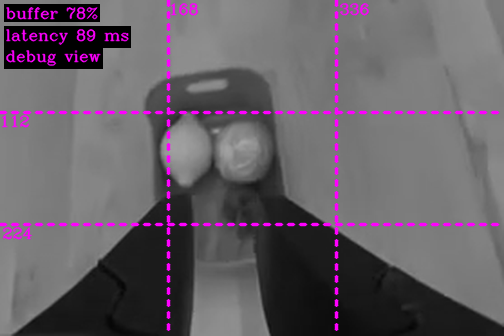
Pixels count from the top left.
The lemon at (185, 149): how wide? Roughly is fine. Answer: About 45 millimeters.
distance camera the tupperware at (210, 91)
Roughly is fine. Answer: About 480 millimeters.
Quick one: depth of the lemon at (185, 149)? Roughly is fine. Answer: About 454 millimeters.
